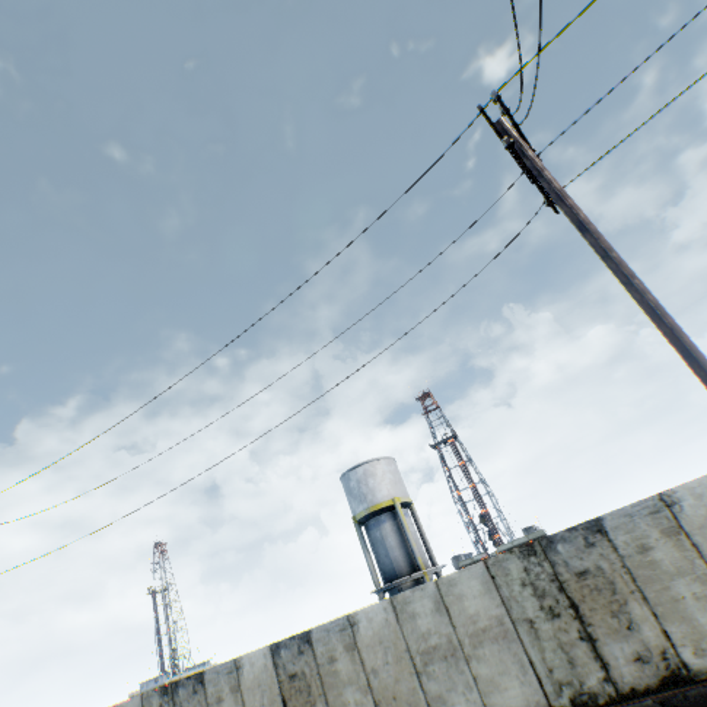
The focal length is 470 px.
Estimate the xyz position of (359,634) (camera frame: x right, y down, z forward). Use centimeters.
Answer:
(11, 676, 1081)

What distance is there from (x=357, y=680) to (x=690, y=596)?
278 inches

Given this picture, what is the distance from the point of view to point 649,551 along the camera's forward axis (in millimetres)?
9001

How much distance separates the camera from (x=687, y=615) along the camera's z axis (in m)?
8.45

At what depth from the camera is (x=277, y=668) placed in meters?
11.4

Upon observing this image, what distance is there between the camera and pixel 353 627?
35.8 ft

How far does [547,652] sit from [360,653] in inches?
163

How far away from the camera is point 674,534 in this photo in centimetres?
893

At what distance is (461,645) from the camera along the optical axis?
9.82 metres

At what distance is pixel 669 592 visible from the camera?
866 centimetres

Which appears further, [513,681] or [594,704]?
[513,681]

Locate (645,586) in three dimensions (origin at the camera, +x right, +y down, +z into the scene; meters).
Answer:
(5.45, 4.43, 8.84)

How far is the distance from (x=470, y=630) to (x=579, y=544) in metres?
2.95

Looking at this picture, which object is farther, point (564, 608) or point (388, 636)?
point (388, 636)

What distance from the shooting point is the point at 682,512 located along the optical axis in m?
8.99

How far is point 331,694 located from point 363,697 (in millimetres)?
845

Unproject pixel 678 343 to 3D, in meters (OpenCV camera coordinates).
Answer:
(4.05, -0.09, 6.09)

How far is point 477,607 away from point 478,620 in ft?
0.83

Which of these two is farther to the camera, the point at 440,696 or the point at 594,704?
the point at 440,696

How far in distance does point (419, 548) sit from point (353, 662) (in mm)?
19790

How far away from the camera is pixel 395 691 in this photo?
33.0 feet

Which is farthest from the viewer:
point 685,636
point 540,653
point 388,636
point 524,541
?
point 524,541

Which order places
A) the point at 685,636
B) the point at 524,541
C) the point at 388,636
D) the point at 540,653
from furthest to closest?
1. the point at 524,541
2. the point at 388,636
3. the point at 540,653
4. the point at 685,636
